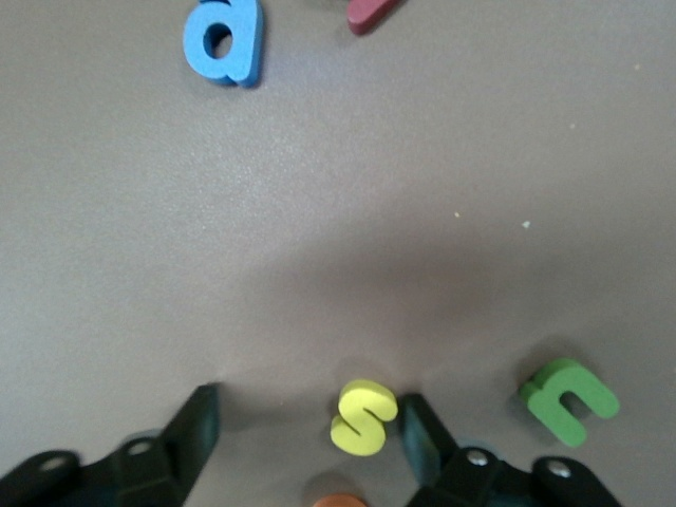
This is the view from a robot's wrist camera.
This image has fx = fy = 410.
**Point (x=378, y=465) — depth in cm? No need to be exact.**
15 centimetres.

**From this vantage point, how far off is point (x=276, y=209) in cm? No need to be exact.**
15 centimetres.

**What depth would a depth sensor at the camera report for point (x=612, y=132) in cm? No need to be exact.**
13 centimetres.

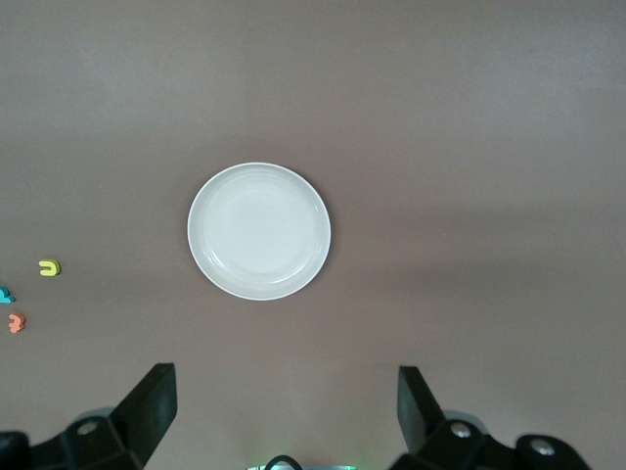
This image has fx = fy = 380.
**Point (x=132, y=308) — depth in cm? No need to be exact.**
58 centimetres.

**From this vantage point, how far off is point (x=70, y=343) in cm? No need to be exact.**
60 centimetres.

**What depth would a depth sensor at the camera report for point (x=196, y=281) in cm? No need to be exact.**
57 centimetres.

